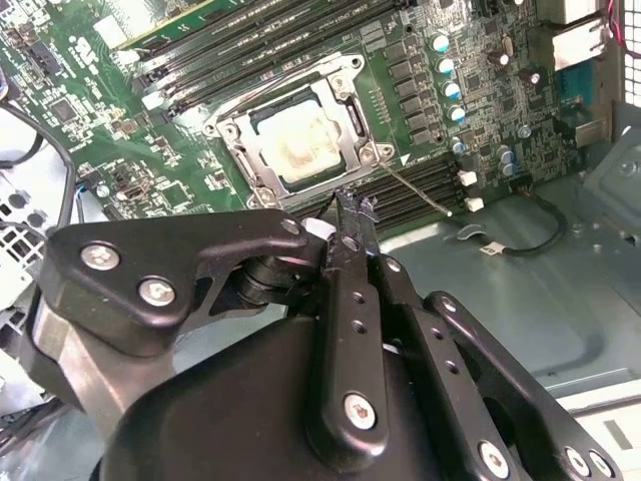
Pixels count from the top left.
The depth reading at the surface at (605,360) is 16 cm.
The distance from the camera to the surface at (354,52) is 22 cm.
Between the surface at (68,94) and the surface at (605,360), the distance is 30 cm.
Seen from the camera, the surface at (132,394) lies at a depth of 6 cm.
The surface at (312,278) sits 11 cm from the camera.
